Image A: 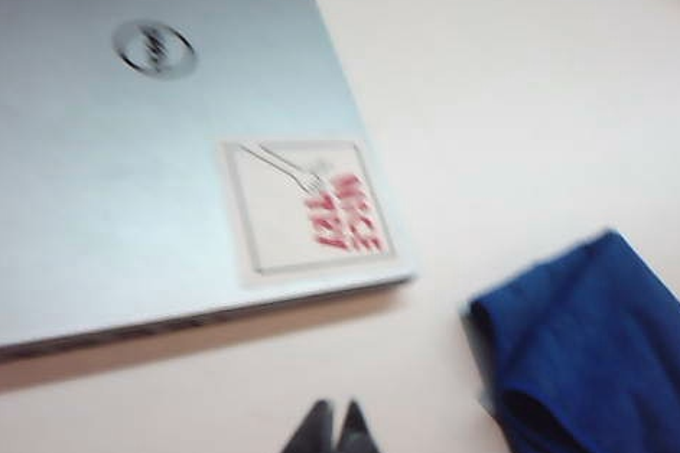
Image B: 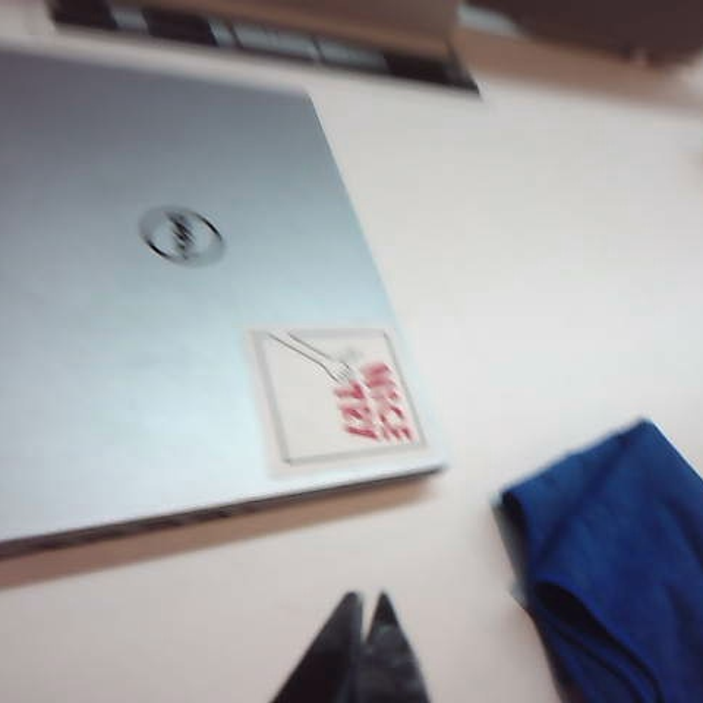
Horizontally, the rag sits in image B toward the right.
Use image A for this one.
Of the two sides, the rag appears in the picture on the right.
